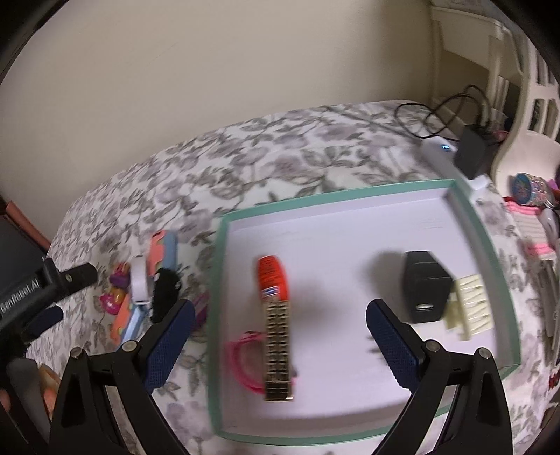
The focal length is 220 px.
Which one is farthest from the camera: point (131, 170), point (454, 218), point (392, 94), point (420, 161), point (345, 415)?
point (131, 170)

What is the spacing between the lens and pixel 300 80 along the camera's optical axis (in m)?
0.38

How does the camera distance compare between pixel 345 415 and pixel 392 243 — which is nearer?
pixel 345 415

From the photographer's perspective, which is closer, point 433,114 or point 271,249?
point 271,249

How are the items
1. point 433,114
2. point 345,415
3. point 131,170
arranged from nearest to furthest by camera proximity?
point 345,415, point 433,114, point 131,170

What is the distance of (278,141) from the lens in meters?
0.35

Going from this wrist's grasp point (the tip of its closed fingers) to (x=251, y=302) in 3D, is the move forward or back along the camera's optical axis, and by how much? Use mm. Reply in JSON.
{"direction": "forward", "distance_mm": 78}

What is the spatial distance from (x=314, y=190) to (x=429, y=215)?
150 mm

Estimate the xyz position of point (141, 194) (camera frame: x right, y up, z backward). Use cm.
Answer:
(-29.3, 9.9, -38.3)

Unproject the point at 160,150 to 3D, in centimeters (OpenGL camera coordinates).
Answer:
(-32.5, 24.8, -48.6)

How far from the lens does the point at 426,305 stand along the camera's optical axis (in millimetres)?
126

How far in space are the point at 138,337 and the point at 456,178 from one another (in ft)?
1.53

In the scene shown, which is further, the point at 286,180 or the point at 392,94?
the point at 392,94

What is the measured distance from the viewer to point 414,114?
328 mm

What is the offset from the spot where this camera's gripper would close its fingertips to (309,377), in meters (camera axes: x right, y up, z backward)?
(0.025, -0.081, -0.027)

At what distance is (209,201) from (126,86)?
0.44m

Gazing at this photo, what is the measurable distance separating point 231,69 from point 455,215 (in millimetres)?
492

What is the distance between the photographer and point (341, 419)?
0.13m

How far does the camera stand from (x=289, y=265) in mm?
219

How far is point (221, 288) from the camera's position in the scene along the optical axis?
0.20 meters

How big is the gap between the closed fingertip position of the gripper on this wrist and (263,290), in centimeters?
6.4

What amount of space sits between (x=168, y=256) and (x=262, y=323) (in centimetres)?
15.0

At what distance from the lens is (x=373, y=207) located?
0.23m

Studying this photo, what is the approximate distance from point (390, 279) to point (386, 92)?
469 mm

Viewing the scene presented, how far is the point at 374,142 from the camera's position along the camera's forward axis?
0.29 metres

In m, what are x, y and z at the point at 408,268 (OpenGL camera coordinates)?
(0.108, -0.023, -0.156)

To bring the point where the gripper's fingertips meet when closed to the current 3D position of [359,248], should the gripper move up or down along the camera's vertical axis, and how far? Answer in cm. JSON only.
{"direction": "up", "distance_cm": 2.8}
